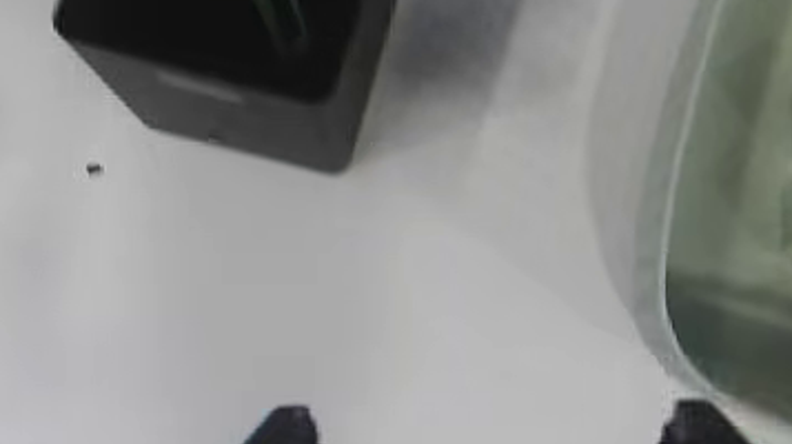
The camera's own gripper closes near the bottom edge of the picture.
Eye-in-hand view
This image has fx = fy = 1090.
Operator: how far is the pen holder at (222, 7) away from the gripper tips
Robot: Something like 0.20 meters.
